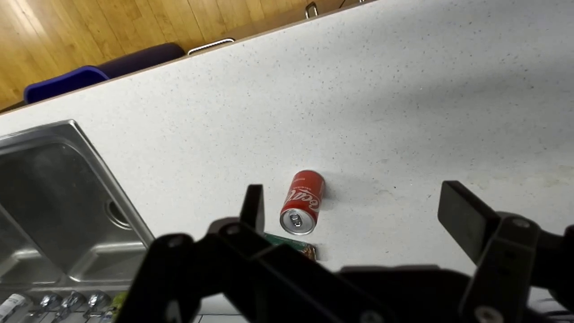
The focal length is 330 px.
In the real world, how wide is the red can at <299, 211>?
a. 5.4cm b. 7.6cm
a.
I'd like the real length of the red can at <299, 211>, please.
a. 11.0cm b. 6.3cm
a.
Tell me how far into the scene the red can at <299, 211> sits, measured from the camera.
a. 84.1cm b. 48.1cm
b.
